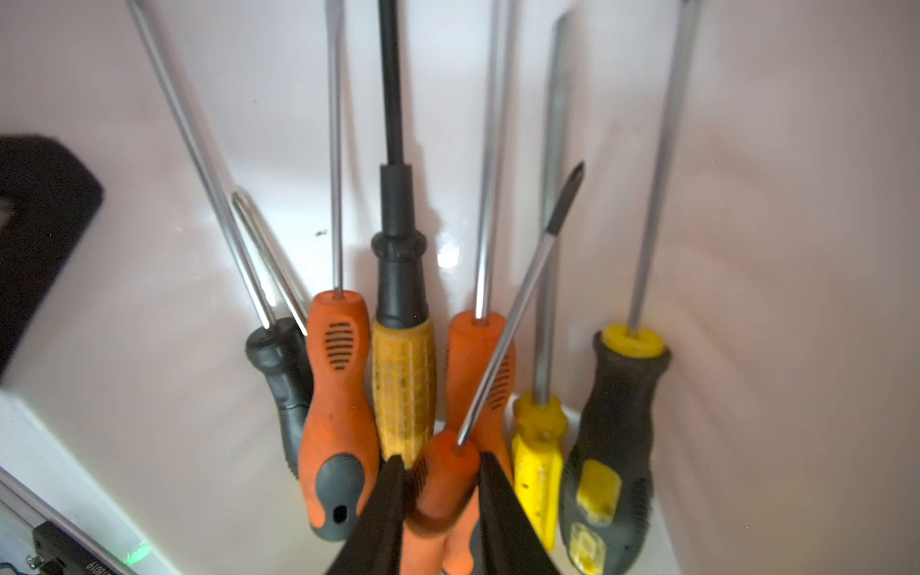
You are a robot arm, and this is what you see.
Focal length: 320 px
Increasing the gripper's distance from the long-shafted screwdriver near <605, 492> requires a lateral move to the left.
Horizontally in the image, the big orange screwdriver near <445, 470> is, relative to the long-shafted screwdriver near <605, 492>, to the left.
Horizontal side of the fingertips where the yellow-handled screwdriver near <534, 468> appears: right
